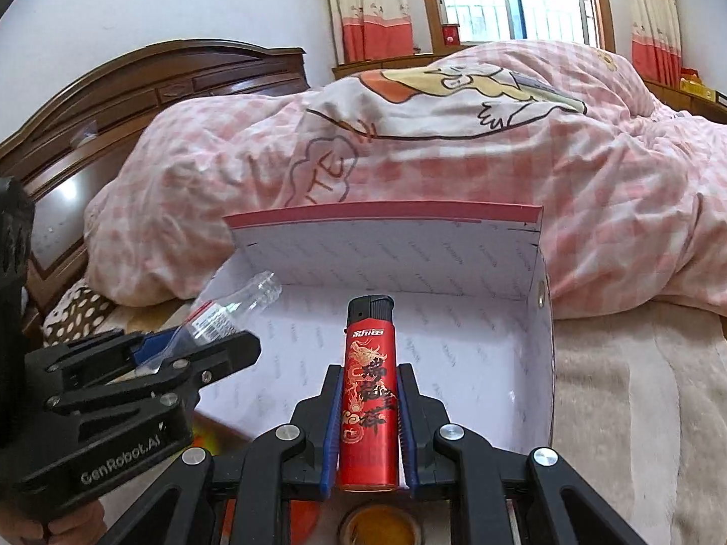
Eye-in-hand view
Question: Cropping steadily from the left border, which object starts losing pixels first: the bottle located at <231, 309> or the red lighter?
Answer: the bottle

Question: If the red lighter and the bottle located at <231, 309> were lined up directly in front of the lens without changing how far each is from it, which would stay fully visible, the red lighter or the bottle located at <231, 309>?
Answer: the red lighter

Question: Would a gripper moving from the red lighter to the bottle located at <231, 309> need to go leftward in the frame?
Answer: yes

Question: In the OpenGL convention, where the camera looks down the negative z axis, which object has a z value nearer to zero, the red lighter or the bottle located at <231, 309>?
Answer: the red lighter

